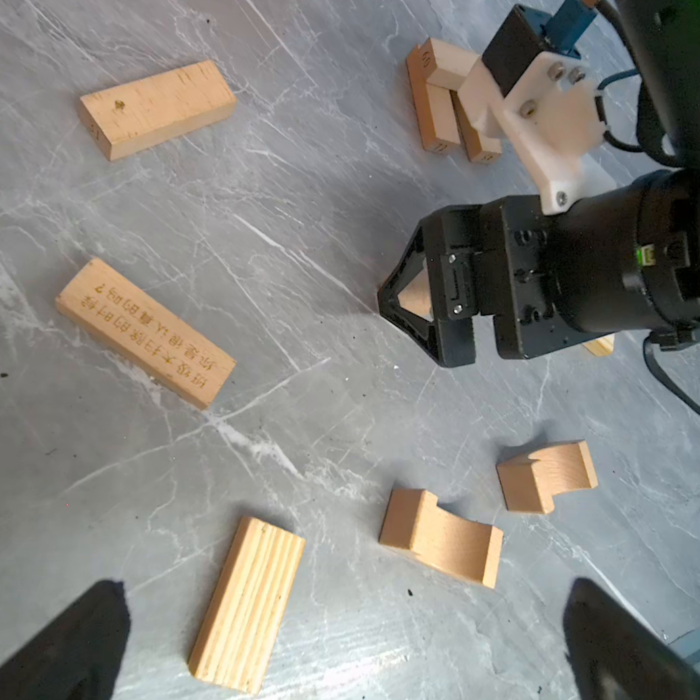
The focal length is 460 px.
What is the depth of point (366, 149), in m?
0.311
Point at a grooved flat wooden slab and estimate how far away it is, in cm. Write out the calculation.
Location: (248, 604)
Edges: (212, 594), (282, 618)
Apparent span = √((282 − 212)² + (618 − 594)²) = 74 px
True span ≈ 3.2 cm
Distance = focal length × true span ÷ apparent span = 460 × 3.2 ÷ 74 = 19.9 cm
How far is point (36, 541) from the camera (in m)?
0.178
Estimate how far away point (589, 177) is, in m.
0.211
